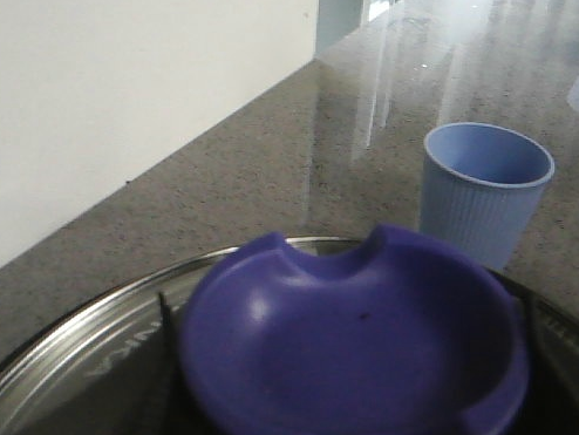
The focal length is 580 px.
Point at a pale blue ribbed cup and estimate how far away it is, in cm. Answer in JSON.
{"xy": [489, 201], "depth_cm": 34.1}
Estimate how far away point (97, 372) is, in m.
0.159
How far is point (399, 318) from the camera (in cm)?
10.2
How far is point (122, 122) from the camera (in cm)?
44.7
